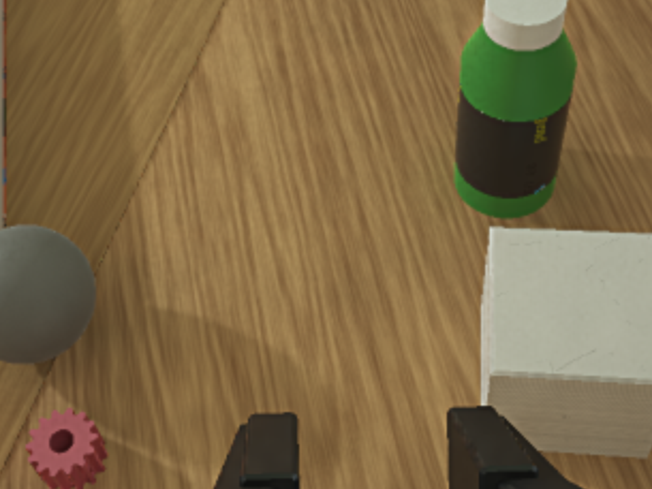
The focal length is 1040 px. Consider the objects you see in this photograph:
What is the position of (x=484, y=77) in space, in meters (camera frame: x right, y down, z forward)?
(0.062, -0.065, 0.403)

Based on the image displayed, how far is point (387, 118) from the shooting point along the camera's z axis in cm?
50.3

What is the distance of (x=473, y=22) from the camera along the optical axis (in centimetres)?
53.7

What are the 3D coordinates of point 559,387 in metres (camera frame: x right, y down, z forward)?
(0.079, 0.048, 0.358)

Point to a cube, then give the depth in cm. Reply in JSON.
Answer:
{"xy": [578, 338], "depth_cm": 36.0}

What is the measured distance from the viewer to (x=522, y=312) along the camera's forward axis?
0.367 m

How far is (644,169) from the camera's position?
0.476m

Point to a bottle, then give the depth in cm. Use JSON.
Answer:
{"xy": [514, 97], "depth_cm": 40.1}

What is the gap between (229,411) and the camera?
1.377 ft

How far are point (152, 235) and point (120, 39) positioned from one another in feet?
0.433

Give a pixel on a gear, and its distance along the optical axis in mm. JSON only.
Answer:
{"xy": [63, 443], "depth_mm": 407}

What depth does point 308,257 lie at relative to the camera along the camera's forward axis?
1.508 feet

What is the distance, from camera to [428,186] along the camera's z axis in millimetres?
478

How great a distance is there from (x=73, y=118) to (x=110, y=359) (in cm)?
14.1

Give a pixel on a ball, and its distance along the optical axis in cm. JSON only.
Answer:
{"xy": [24, 295], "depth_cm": 39.5}

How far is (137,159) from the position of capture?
49.7cm
